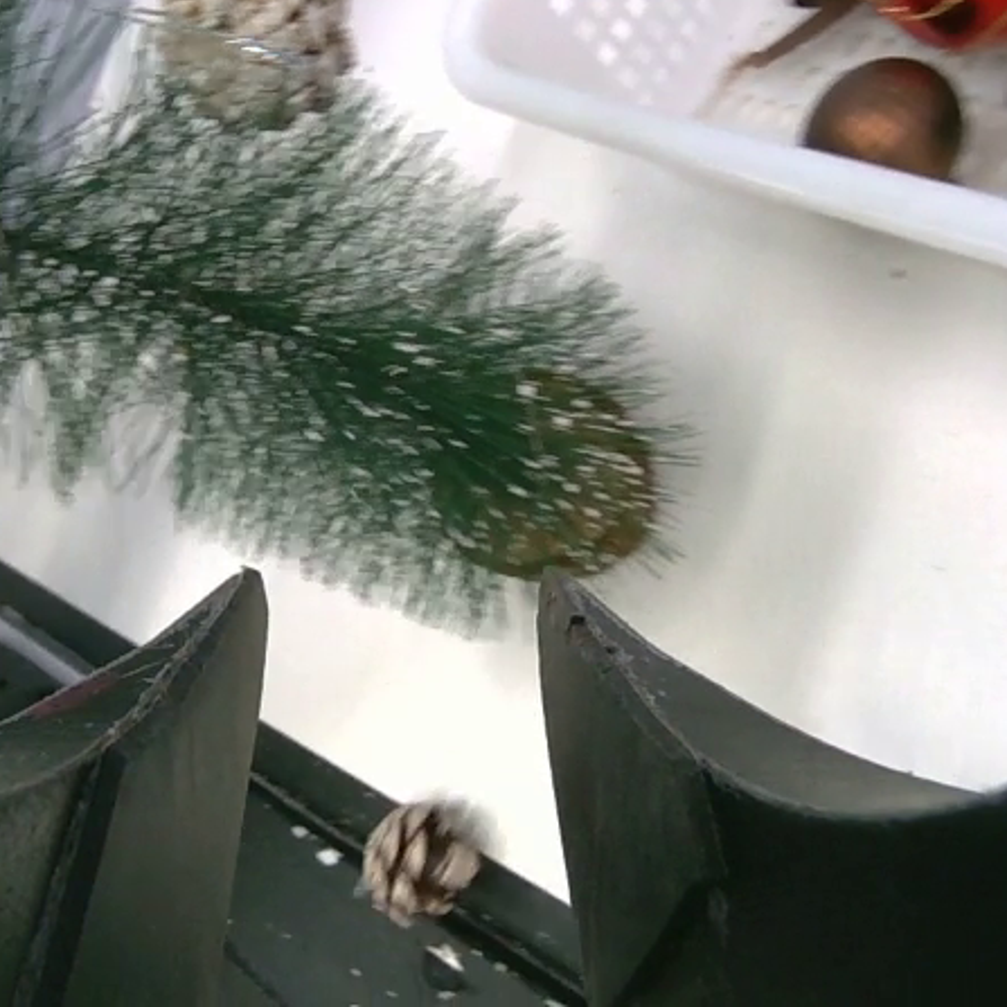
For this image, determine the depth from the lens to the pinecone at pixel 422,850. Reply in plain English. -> I'd say 0.308 m.
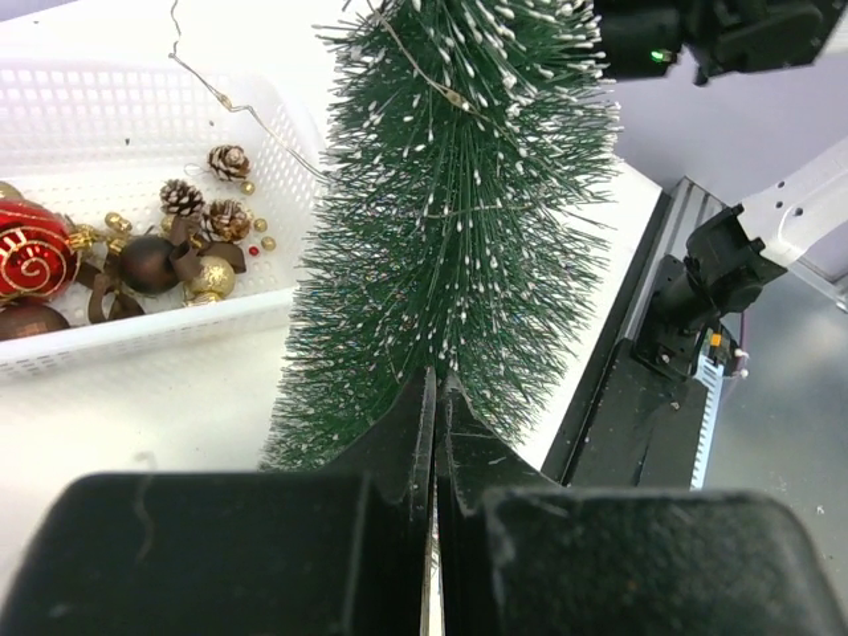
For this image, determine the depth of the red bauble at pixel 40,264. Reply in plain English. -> I'd say 0.352 m.
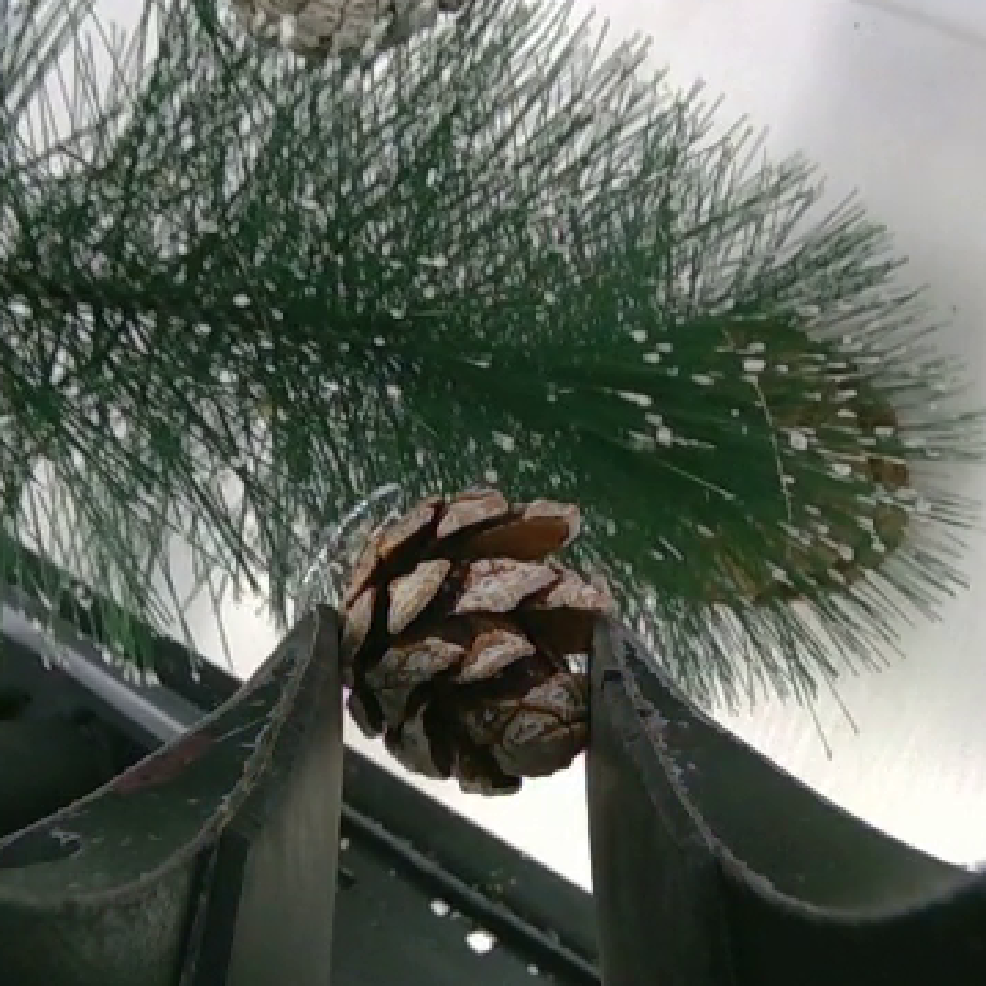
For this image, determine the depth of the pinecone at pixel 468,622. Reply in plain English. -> I'd say 0.138 m.
